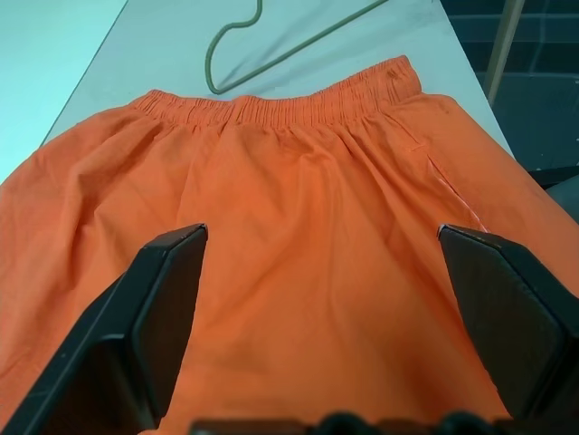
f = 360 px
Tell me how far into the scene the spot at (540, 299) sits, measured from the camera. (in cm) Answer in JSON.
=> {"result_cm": 6.4}
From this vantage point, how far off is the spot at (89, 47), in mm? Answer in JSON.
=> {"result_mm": 436}
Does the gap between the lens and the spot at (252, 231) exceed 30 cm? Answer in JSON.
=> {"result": false}
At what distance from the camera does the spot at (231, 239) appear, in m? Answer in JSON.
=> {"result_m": 0.211}
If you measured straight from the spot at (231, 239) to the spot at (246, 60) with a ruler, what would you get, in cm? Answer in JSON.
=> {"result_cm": 20.7}
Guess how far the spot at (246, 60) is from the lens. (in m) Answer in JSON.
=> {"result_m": 0.339}
